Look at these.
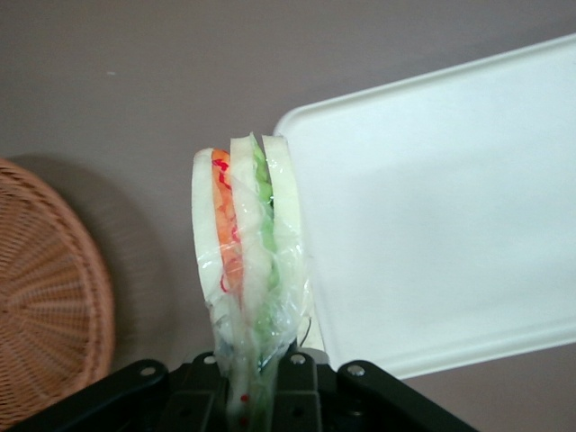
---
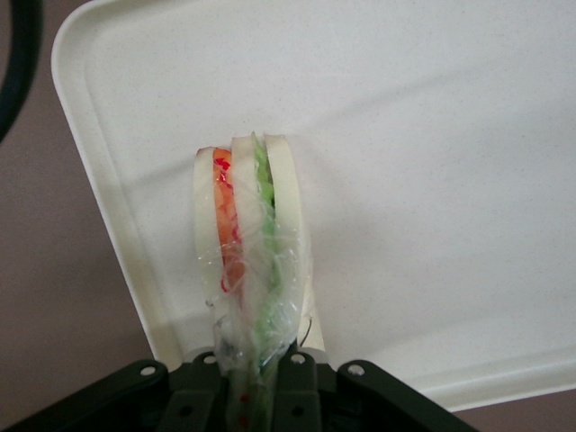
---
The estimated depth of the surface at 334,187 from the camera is 19.5 centimeters.
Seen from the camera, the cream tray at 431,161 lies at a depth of 19.0 centimeters.
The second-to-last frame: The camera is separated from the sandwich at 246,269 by 12.8 centimeters.
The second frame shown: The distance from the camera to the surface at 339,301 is 20.6 centimeters.
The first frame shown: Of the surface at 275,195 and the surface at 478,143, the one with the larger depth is the surface at 478,143.
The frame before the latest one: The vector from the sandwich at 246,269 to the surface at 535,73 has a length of 34.0 centimeters.
